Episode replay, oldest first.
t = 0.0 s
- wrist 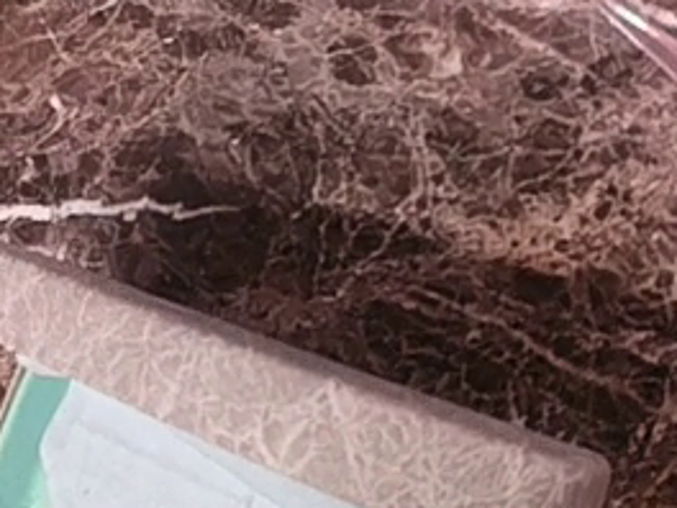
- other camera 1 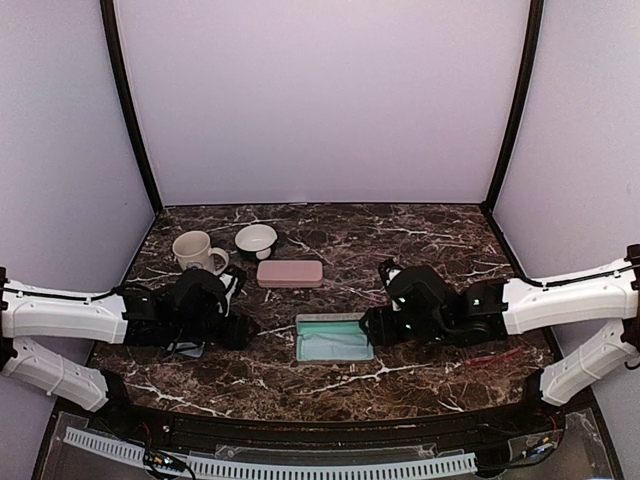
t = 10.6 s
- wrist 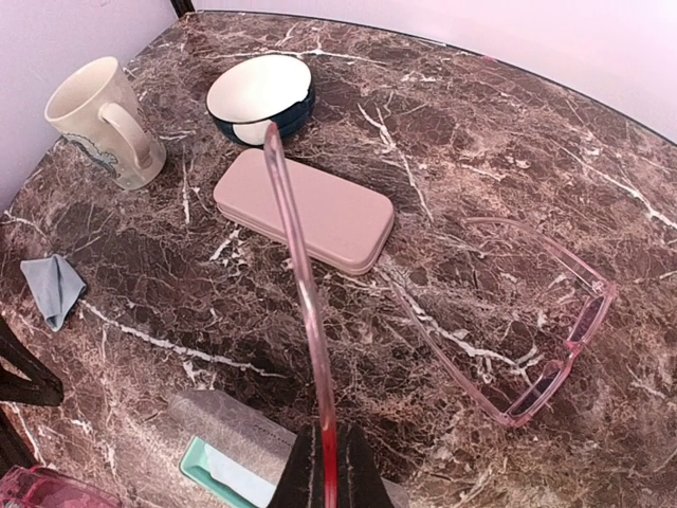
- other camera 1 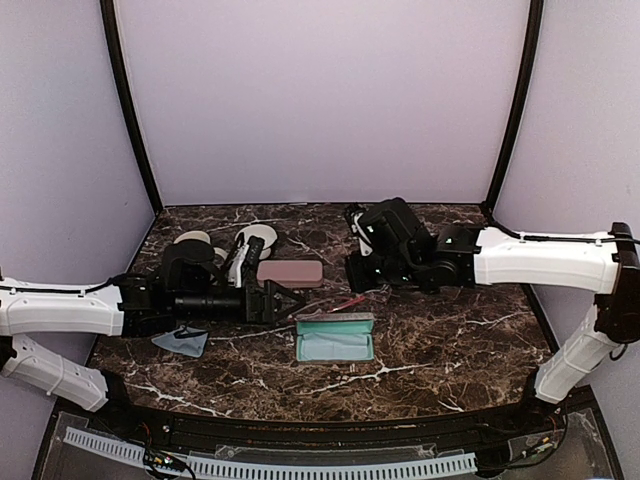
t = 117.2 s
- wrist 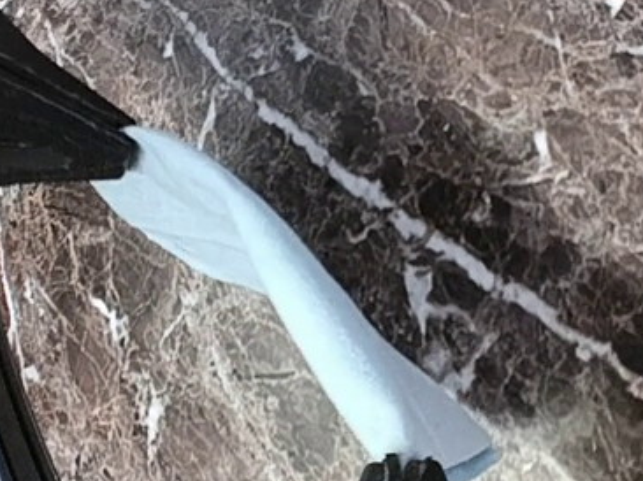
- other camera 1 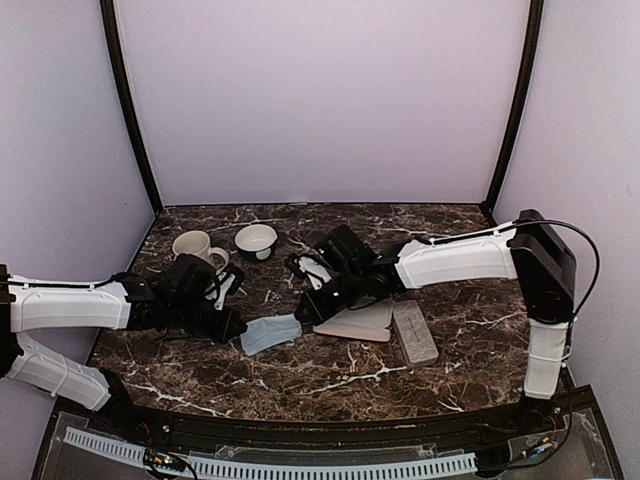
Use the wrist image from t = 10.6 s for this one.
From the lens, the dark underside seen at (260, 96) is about 13.2 inches away.
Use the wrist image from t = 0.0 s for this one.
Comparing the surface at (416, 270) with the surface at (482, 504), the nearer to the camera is the surface at (482, 504).
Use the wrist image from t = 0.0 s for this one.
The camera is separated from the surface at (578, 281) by 8.3 inches.
